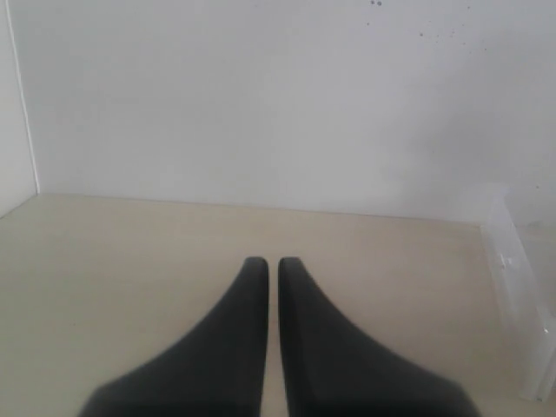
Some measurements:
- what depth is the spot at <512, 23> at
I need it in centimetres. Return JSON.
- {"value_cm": 52.6}
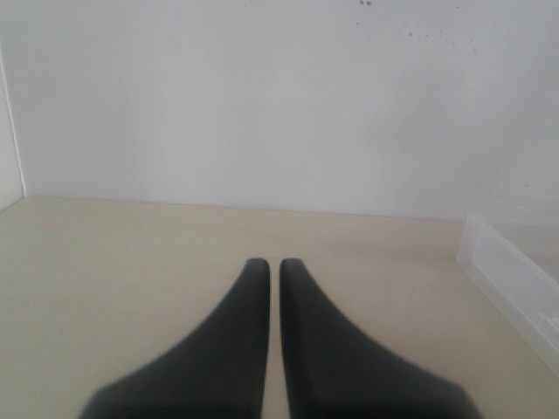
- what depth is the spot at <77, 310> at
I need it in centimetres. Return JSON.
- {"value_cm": 42.9}
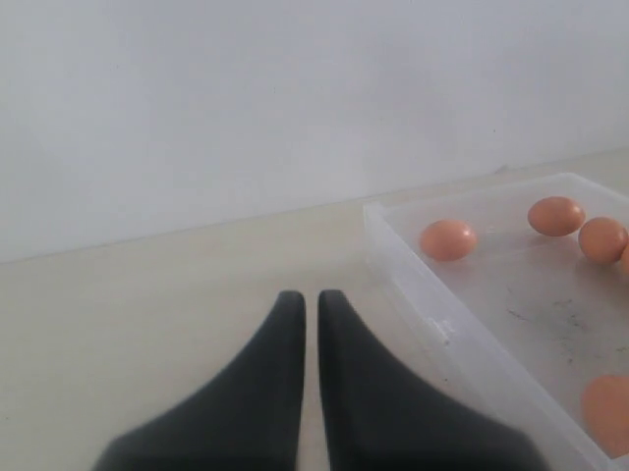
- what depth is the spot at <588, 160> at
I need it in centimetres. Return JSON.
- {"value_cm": 70.4}
